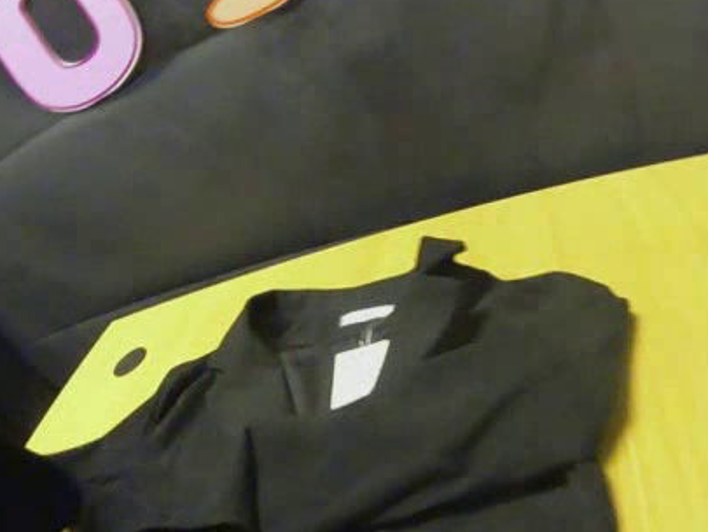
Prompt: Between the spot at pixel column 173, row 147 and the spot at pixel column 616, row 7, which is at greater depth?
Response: The spot at pixel column 173, row 147 is more distant.

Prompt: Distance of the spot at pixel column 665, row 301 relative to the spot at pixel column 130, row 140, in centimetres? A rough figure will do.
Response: Just about 70 centimeters.

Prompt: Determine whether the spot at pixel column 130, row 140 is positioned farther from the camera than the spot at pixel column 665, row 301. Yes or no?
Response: Yes.

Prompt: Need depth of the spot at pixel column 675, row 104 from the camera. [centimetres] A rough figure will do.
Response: Roughly 59 centimeters.

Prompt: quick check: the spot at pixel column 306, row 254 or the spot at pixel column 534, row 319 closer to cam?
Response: the spot at pixel column 534, row 319

